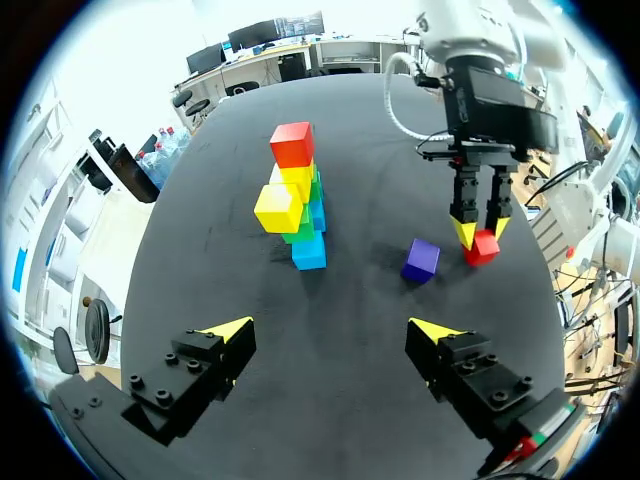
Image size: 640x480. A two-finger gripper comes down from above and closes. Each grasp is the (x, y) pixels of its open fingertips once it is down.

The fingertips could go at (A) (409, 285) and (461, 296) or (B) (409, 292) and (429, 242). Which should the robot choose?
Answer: B

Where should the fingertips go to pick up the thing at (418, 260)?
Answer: [[395, 256], [439, 273]]

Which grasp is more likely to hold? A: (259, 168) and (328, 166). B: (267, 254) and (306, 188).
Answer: A

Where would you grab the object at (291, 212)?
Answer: [[250, 175], [337, 167]]

